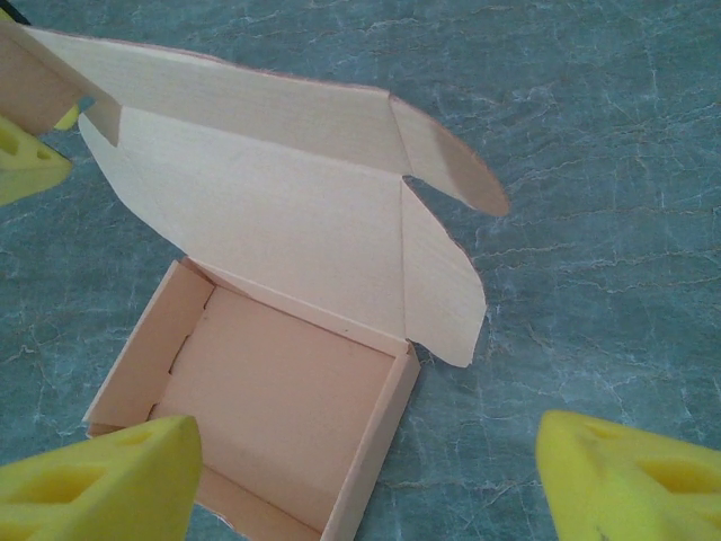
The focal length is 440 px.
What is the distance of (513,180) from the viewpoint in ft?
0.902

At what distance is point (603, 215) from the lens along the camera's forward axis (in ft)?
0.835

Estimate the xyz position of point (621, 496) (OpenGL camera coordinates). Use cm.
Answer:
(3.8, -3.4, -6.5)

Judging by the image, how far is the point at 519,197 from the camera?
0.885 feet

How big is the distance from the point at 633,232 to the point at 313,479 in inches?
8.83

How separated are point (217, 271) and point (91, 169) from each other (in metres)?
0.194

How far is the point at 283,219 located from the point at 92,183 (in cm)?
26.6

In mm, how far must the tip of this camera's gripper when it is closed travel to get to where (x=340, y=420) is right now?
159

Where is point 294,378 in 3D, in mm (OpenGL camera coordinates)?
(-41, -65, -259)

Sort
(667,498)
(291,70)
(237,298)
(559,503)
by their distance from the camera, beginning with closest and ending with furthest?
1. (667,498)
2. (559,503)
3. (237,298)
4. (291,70)

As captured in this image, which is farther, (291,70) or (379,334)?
(291,70)

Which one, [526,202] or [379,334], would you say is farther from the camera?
[526,202]

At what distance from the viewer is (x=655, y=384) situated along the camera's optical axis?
21.8cm

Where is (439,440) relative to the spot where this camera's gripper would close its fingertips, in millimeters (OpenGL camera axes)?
(39, -56, -137)

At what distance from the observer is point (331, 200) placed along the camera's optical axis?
0.153 meters

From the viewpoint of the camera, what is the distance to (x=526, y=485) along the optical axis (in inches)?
8.46

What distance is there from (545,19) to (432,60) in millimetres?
85

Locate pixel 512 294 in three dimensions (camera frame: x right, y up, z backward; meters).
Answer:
(0.083, -0.016, -0.250)

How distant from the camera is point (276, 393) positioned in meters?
0.258

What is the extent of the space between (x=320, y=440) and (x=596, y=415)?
14.4cm

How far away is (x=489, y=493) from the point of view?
0.217 metres

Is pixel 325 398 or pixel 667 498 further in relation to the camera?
pixel 325 398

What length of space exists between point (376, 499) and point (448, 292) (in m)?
0.133

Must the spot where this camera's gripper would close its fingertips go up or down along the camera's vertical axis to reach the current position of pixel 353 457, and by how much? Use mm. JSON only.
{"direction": "down", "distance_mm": 67}

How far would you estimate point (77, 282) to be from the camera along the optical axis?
0.324 m

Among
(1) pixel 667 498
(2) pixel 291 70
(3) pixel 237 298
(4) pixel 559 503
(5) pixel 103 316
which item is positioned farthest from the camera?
(2) pixel 291 70

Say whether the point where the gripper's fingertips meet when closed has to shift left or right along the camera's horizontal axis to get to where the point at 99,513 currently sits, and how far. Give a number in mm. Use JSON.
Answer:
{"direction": "left", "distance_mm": 38}
